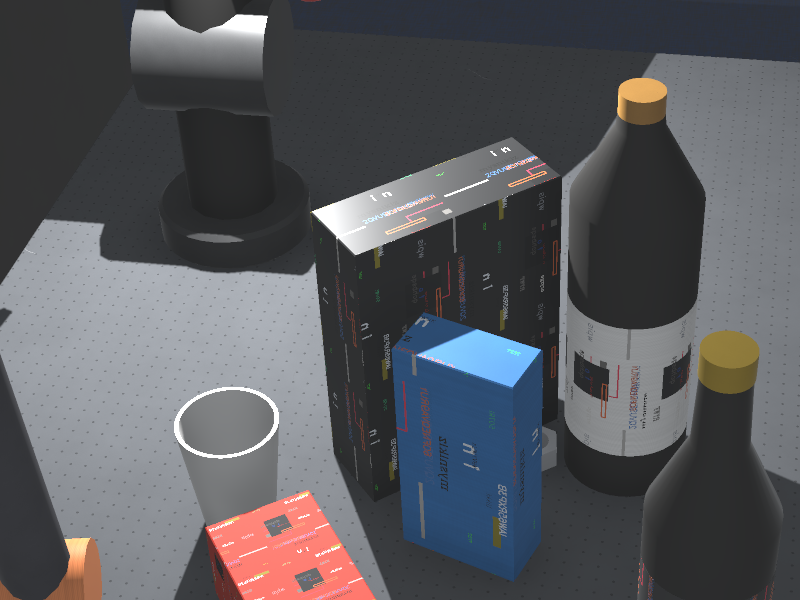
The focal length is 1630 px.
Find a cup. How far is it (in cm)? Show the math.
Location: (227, 434)
Edges: (214, 389), (255, 508)
Size in the image = √((255 - 214)² + (508 - 389)²) = 126 px
Real size ≈ 8.8 cm
Distance = focal length × real size / size in the image = 1630 × 8.8 / 126 = 113.8 cm
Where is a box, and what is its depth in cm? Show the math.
Location: (469, 443)
Edges: (398, 446), (541, 447)
Size in the image = √((541 - 398)² + (447 - 446)²) = 143 px
Real size ≈ 9.5 cm
Distance = focal length × real size / size in the image = 1630 × 9.5 / 143 = 108.3 cm
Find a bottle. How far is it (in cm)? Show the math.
Location: (631, 298)
Edges: (567, 285), (697, 288)
Size in the image = √((697 - 567)² + (288 - 285)²) = 130 px
Real size ≈ 8.6 cm
Distance = focal length × real size / size in the image = 1630 × 8.6 / 130 = 107.8 cm
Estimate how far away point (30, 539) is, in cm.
92.7
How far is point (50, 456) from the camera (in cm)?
122.9
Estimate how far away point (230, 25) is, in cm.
129.2
